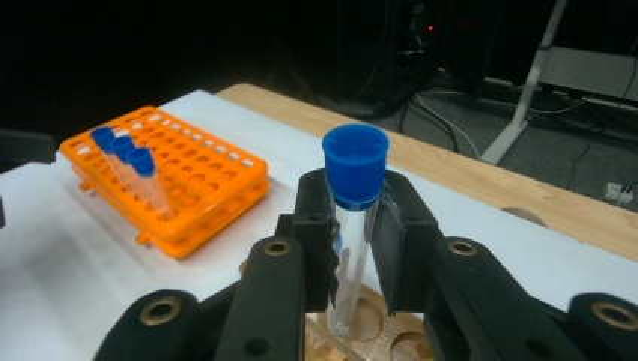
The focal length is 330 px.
Moving a pointer rightward across the image, is the blue-capped test tube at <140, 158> reached after the blue cap at <355, 142>?

no

If this were one lens of a stereo pair, which would show the smaller disparity between left and right images: the blue cap at <355, 142> or the blue-capped test tube?

the blue-capped test tube

With pixel x growing to the right, is the x of the blue-capped test tube minus the x of the blue cap at <355, 142> negative or positive?

negative

If someone denied that the blue cap at <355, 142> is nearer the camera than the blue-capped test tube, would they be right or wrong?

wrong

